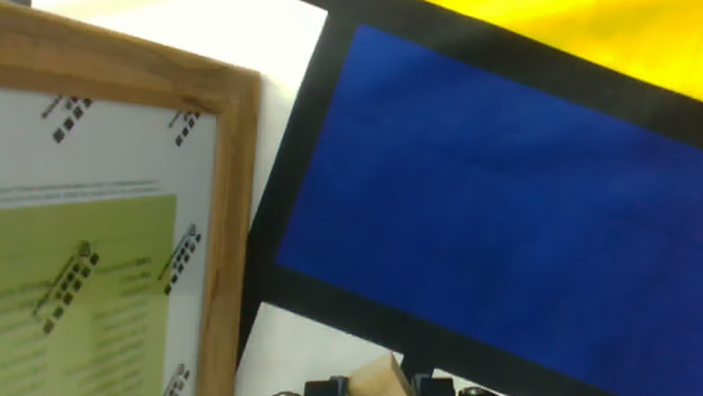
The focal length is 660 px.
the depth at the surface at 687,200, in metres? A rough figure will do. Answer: Roughly 0.39 metres.
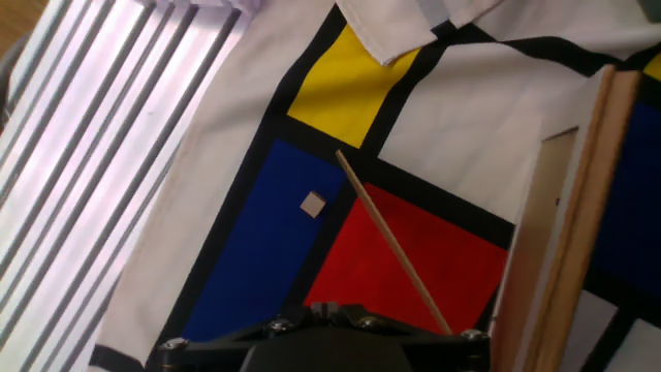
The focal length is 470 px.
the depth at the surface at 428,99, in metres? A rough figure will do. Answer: Roughly 0.48 metres.
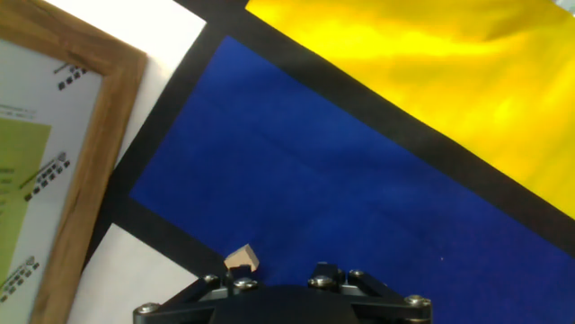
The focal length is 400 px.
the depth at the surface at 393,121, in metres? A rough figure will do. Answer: Roughly 0.34 metres.
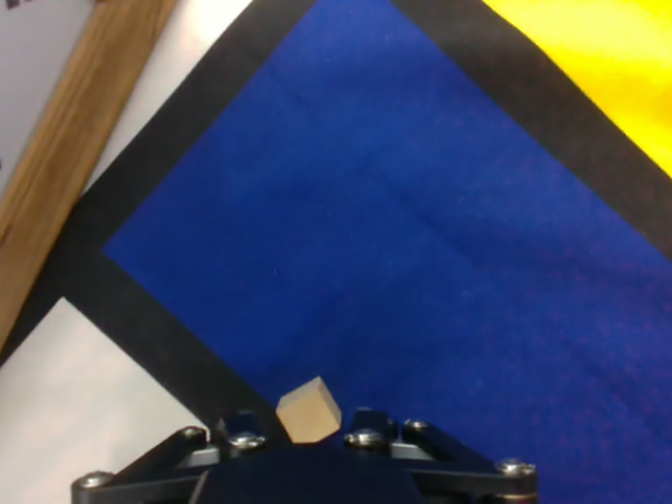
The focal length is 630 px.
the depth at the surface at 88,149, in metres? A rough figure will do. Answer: Roughly 0.26 metres.
